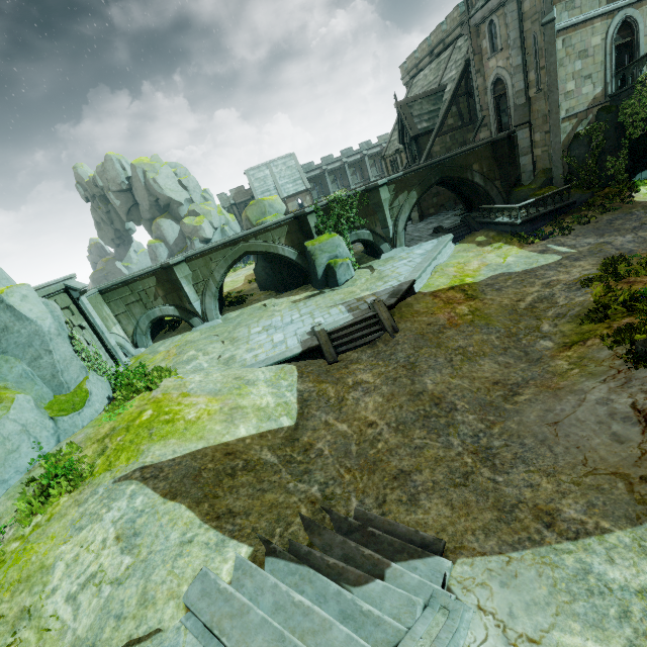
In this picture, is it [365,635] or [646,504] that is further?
[646,504]

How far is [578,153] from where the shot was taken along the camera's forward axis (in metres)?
20.2

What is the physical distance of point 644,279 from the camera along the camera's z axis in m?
11.7

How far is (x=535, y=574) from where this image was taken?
211 inches

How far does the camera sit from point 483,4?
22.6m

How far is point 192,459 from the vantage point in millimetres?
9156

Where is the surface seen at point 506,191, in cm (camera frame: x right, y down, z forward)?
(1328, -955, 2341)

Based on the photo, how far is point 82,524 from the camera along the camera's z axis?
7816mm

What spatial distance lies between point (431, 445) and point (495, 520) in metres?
2.42

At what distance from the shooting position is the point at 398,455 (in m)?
8.69

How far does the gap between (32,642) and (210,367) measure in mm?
10062

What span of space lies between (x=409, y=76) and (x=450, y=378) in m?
43.0

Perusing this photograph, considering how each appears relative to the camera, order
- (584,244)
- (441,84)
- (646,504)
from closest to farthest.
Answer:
(646,504) → (584,244) → (441,84)

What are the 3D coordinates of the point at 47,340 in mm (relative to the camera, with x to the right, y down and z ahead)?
(-10029, 605, 11734)

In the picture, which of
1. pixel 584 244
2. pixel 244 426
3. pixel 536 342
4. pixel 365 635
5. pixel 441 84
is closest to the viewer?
pixel 365 635

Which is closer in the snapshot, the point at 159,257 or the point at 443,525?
the point at 443,525

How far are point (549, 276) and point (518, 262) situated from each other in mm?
2740

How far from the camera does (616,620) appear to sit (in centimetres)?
450

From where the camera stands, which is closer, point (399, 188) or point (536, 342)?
point (536, 342)

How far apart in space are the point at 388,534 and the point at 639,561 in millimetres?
3976

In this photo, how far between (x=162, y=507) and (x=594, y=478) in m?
9.36

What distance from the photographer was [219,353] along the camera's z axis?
17188 mm

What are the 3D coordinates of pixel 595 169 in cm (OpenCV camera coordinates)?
(1726, -977, 2050)
